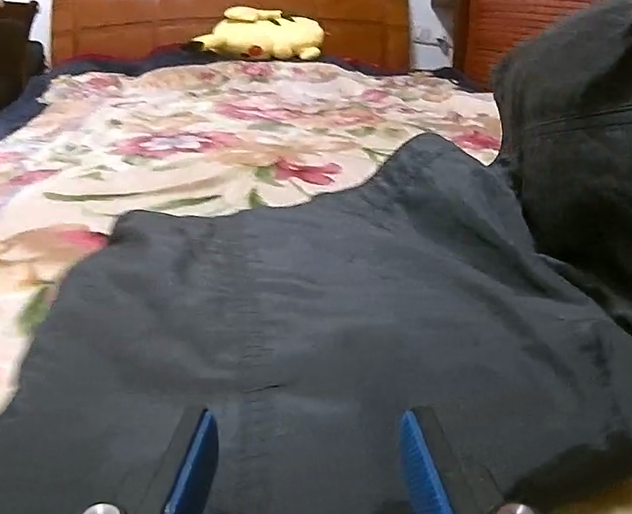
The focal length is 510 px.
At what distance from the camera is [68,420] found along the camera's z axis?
15.0cm

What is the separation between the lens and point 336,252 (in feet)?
0.883

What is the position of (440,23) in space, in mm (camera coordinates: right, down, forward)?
(585, -1109, 2143)

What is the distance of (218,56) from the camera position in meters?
1.660

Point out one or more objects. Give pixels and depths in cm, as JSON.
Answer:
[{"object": "chair", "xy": [2, 51], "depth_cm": 115.7}, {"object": "yellow plush toy", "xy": [264, 34], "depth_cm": 168.2}, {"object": "large dark garment", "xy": [318, 321], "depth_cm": 20.6}]

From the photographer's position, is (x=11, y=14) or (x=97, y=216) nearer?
(x=97, y=216)

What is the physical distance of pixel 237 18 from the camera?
5.504 ft

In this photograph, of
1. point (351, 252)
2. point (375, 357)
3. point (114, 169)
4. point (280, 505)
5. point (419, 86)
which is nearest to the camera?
point (280, 505)

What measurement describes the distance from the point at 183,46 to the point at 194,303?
1.622 m

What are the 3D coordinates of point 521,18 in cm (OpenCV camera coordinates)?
(67.8, -80.4, 144.3)

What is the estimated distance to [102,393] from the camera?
166mm

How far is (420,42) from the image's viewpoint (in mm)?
2168

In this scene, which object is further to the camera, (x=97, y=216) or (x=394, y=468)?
(x=97, y=216)

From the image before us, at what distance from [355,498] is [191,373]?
76 mm

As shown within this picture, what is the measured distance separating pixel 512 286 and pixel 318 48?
1701mm

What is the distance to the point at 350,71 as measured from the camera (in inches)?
69.52

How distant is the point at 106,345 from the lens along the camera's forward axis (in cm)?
18.8

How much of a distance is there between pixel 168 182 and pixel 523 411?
517 mm
